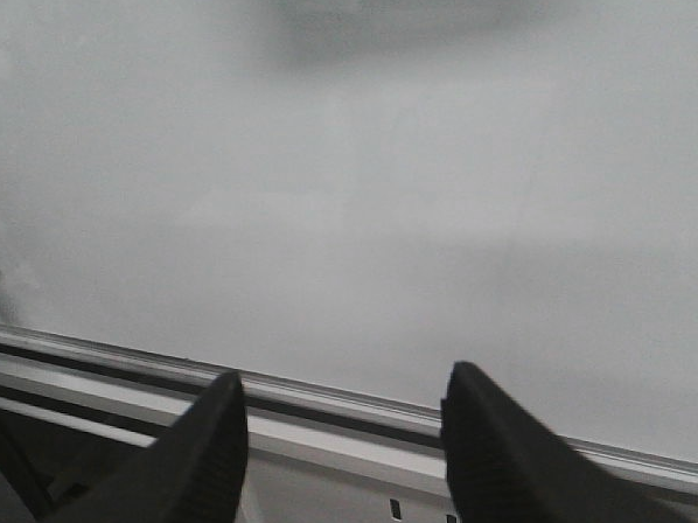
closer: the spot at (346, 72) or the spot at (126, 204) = spot at (346, 72)
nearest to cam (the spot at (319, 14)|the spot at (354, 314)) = spot at (319, 14)
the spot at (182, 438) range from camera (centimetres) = 9
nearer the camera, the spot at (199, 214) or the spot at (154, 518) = spot at (154, 518)
